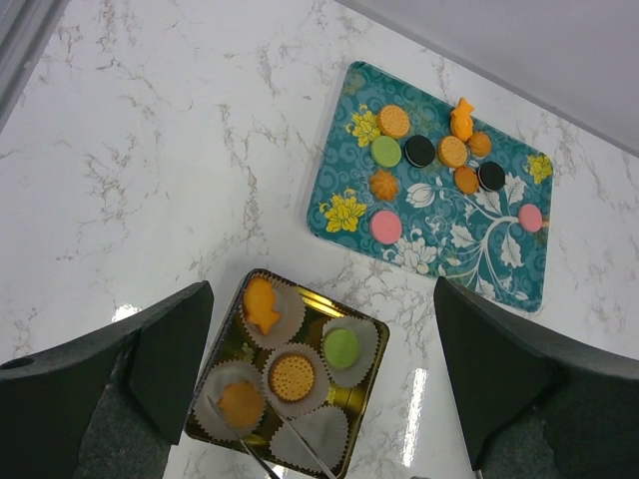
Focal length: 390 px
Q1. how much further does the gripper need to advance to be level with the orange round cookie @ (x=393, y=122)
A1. 390 mm.

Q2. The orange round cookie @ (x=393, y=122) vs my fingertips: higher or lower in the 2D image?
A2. Higher.

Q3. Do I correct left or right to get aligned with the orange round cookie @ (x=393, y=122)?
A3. Right.

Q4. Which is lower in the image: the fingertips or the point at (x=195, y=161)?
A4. The fingertips.

